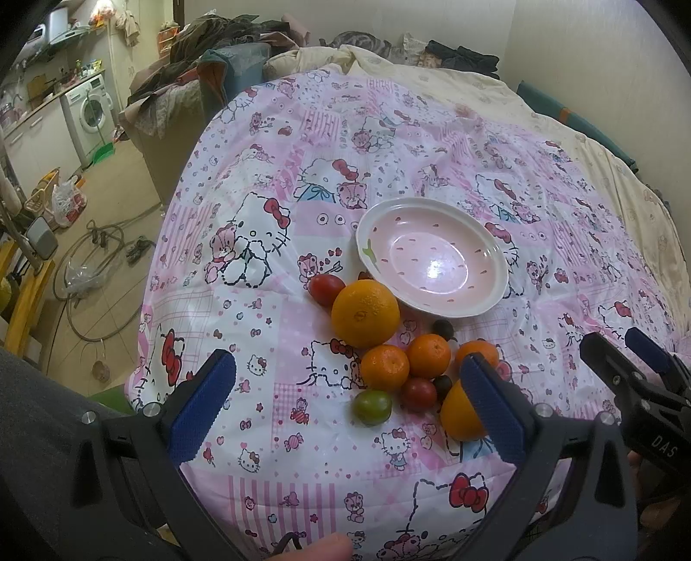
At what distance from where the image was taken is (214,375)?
8.7 centimetres

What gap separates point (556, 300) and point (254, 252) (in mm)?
420

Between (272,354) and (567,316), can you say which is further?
(567,316)

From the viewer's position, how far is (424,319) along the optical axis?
0.274 m

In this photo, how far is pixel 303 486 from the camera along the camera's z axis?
152 mm

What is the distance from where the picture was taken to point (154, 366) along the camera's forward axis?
220mm

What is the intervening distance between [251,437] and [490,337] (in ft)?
0.853

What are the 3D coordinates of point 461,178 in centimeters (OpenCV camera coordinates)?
(22.1, -18.9, 45.3)

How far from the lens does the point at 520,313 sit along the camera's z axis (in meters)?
0.281

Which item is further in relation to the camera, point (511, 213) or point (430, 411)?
point (511, 213)

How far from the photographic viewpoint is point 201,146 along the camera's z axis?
1.178 feet

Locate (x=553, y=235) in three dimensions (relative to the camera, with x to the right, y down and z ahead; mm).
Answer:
(368, -75, 368)

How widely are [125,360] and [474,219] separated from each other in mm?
1017

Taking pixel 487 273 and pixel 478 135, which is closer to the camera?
pixel 487 273

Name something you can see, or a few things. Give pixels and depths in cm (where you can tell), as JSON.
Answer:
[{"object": "washing machine", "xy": [93, 108]}, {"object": "pink strawberry-shaped plate", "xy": [488, 302], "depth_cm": 26.8}]

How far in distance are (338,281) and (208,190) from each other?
0.264 metres

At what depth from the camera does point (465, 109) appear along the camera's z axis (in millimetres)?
646

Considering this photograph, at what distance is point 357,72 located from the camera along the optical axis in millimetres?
701
